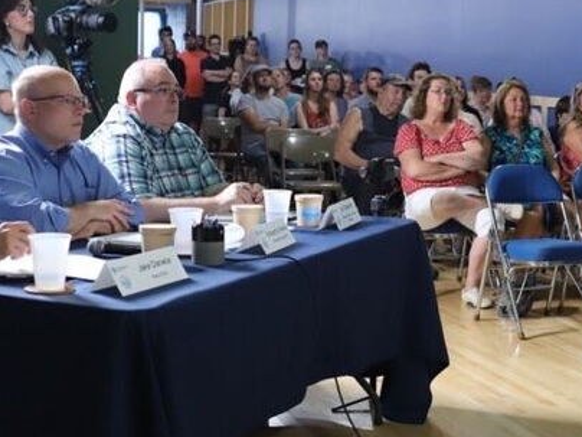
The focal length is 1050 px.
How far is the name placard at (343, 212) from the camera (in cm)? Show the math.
Opposite edges: (319, 227), (358, 208)
True size ≈ 14.2 cm
Apparent size = √((358 − 319)² + (227 − 208)²) = 43 px
Distance from the camera = focal length × true size / apparent size = 1050 × 14.2 / 43 = 346.7 cm
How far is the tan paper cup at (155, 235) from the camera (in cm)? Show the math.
Opposite edges: (139, 231), (175, 231)
True size ≈ 8.8 cm
Apparent size = 175 − 139 = 36 px
Distance from the camera = focal length × true size / apparent size = 1050 × 8.8 / 36 = 256.7 cm
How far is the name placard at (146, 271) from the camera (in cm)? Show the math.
Opposite edges: (92, 287), (184, 266)
True size ≈ 20.4 cm
Apparent size = √((184 − 92)² + (287 − 266)²) = 94 px
Distance from the camera = focal length × true size / apparent size = 1050 × 20.4 / 94 = 227.9 cm
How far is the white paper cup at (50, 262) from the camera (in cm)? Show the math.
Opposite edges: (50, 232), (50, 292)
True size ≈ 12.6 cm
Apparent size = 292 − 232 = 60 px
Distance from the camera = focal length × true size / apparent size = 1050 × 12.6 / 60 = 220.5 cm
